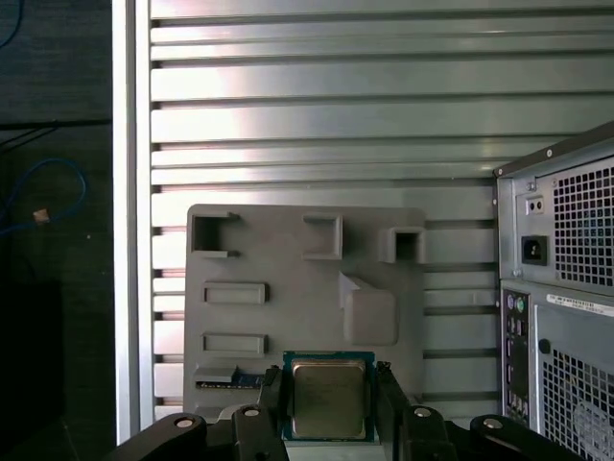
Prompt: what is distance of the small flat square cpu near (328, 401) to the camera
[A] 873 mm [B] 486 mm [C] 151 mm [D] 271 mm
Response: C

Prompt: What depth does the camera see the matte grey plastic holder near (289, 289) at?
[A] 347 mm [B] 544 mm
Response: A

Prompt: Is the point at (580, 109) less than 770 mm out from the lens?
[A] No [B] Yes
Response: B

